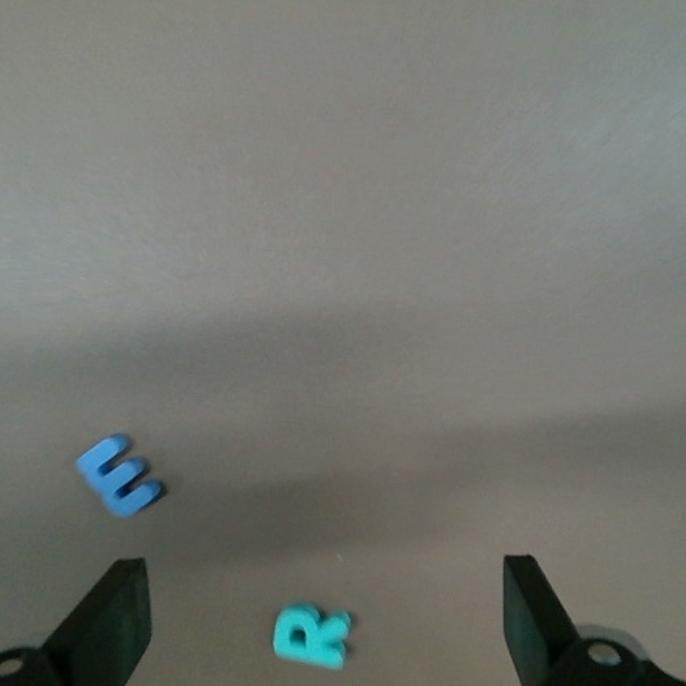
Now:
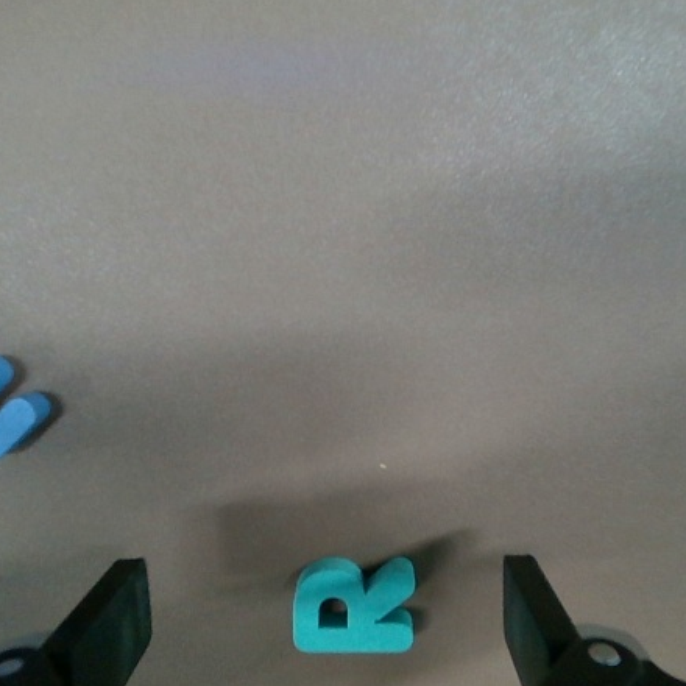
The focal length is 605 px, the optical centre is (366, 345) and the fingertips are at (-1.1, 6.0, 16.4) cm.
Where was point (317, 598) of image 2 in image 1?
[290, 626]
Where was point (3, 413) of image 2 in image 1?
[136, 491]
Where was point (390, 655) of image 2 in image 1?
[329, 666]
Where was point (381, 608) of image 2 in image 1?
[326, 639]
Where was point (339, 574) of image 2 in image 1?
[305, 614]
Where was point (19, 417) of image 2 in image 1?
[143, 492]
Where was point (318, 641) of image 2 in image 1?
[288, 650]
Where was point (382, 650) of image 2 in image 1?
[324, 662]
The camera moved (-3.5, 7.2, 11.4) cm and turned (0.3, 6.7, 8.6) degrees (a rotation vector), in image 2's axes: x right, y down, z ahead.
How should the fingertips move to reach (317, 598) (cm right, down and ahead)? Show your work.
Match in image 1: (290, 626)
Lens distortion: small
With the camera's turn undone = (290, 626) rotated by (-0.3, -6.7, -8.6) degrees = (261, 649)
Parallax in x = 261 - 317 = -56 px
Pixels from centre = 261 - 366 = -105 px
Depth = (focal length * move right - pixels from centre * move ahead) / parallax = (605 * (-3.5) - (-105) * 11.4) / (-56) = (-2117.5 - (-1197)) / (-56) = -920.5 / (-56) = 16.4 cm
Right of the camera = (x - centre x) * depth / focal length = (317 - 366) * 16.4 / 605 = -1.3 cm
Down from the camera = (y - centre y) * depth / focal length = (598 - 345) * 16.4 / 605 = 6.9 cm
From the fingertips = (right, down, depth) - fingertips = (-1.3, 6.9, 16.4) - (-1.1, 6.0, 16.4) = (-0.2, 0.9, 0.0) cm
Between the fingers? yes
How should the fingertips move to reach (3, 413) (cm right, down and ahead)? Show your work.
Match in image 1: (136, 491)
Lens distortion: small
With the camera's turn undone = (136, 491) rotated by (-0.3, -6.7, -8.6) degrees = (77, 542)
Parallax in y = 542 - 413 = 129 px
Pixels from centre = 542 - 345 = 197 px
Depth = (focal length * move down - pixels from centre * move ahead) / parallax = (605 * 7.2 - 197 * 11.4) / 129 = (4356 - 2245.8) / 129 = 2110.2 / 129 = 16.4 cm
Right of the camera = (x - centre x) * depth / focal length = (3 - 366) * 16.4 / 605 = -9.8 cm
Down from the camera = (y - centre y) * depth / focal length = (413 - 345) * 16.4 / 605 = 1.8 cm
From the fingertips = (right, down, depth) - fingertips = (-9.8, 1.8, 16.4) - (-1.1, 6.0, 16.4) = (-8.7, -4.2, 0.0) cm
Between the fingers? no
